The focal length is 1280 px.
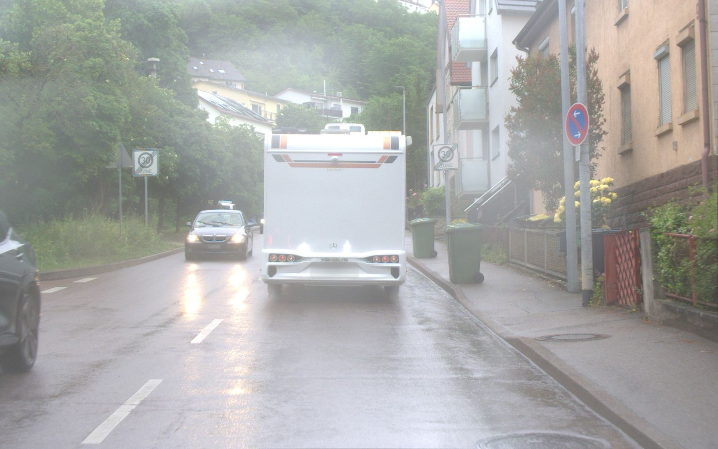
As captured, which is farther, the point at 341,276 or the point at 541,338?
the point at 341,276

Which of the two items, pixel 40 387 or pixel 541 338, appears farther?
pixel 541 338

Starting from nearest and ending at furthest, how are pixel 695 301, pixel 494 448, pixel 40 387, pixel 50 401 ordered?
pixel 494 448, pixel 50 401, pixel 40 387, pixel 695 301

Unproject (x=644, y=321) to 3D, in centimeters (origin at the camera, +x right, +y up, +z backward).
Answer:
(339, -119, -1506)

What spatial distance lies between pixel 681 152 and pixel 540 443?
625 inches

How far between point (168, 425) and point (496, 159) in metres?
40.8

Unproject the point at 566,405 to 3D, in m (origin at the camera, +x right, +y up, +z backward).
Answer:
(1.62, -1.42, -9.84)

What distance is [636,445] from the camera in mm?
8083

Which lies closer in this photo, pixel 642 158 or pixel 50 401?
pixel 50 401

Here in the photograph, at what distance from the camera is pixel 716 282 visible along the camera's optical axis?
12830mm

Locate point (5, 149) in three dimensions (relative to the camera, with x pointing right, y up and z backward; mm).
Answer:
(-7788, 1563, -28448)

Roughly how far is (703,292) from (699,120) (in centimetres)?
921

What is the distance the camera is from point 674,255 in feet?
47.3

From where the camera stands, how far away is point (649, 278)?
16212 millimetres

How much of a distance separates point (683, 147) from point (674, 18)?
241cm

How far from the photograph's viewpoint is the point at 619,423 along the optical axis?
882 cm

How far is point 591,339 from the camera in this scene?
13.4 metres

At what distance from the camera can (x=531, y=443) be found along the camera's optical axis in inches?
322

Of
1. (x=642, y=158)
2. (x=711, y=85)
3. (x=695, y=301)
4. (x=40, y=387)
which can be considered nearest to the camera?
(x=40, y=387)

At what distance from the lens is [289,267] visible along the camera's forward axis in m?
19.3

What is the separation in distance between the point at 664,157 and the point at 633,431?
16742 millimetres

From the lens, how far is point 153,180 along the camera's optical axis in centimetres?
4993

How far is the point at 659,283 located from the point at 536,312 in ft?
11.2
